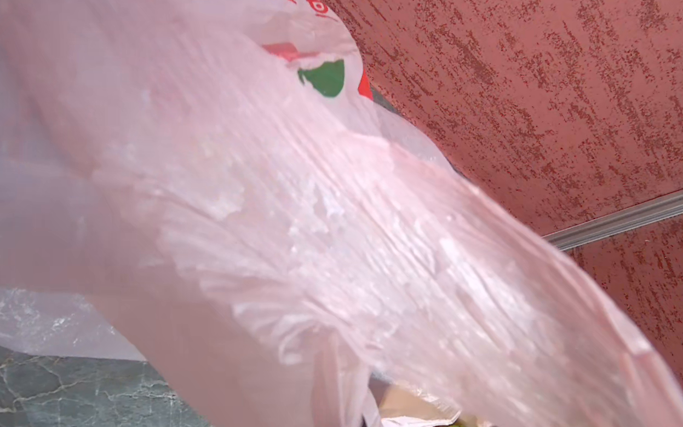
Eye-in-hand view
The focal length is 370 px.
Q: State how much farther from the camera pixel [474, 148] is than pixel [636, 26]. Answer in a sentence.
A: Pixel [474, 148] is farther by 198 mm.
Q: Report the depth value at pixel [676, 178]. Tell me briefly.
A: 713 mm, roughly.
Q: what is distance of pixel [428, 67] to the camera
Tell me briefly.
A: Somewhere near 565 mm.
